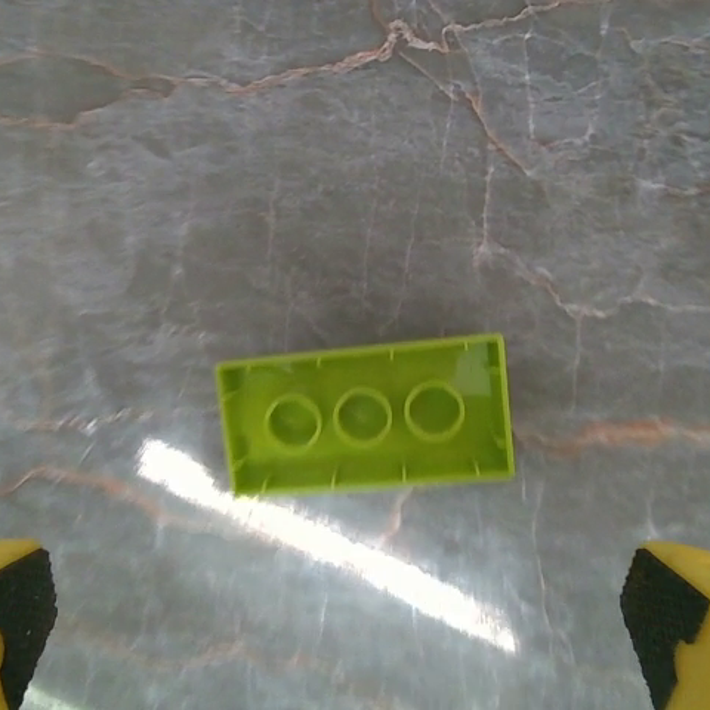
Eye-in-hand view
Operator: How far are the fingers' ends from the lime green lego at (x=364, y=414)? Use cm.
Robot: About 4.5 cm.
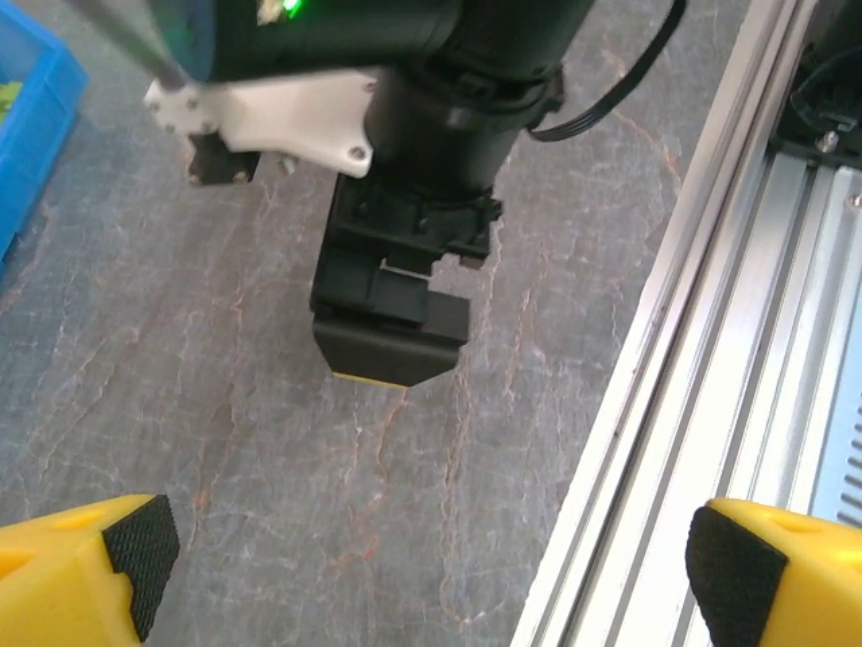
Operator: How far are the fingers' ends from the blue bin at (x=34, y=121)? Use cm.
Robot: About 43.9 cm.
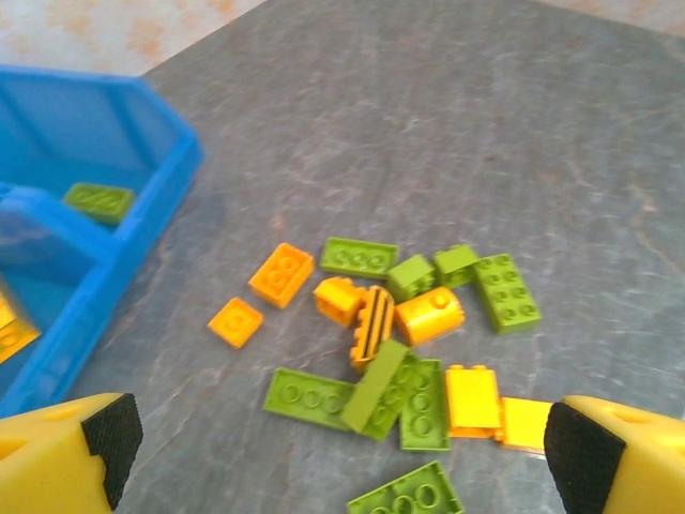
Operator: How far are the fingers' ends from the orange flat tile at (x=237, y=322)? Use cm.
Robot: About 26.7 cm.
